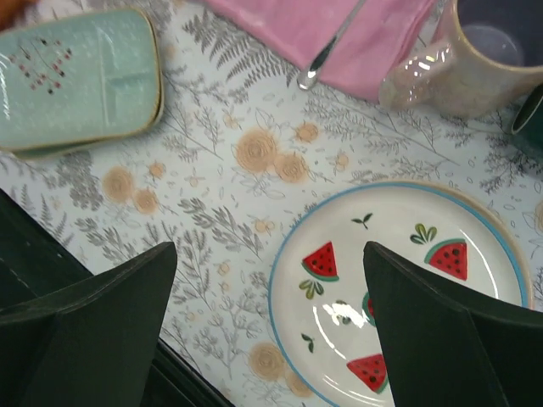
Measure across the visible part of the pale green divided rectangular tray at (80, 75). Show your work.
True span ≈ 13.6 cm
Edges: (68, 18), (84, 141)
Apparent span = √((84 - 68)² + (141 - 18)²) = 124 px
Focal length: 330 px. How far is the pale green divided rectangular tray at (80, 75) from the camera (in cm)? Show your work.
Distance from the camera = focal length × true span / apparent span = 330 × 13.6 / 124 = 36.2 cm
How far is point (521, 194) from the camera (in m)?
0.288
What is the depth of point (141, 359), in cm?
10.9
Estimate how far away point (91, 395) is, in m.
0.080
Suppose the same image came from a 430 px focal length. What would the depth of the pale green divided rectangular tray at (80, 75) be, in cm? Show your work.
Distance from the camera = focal length × true span / apparent span = 430 × 13.6 / 124 = 47.2 cm
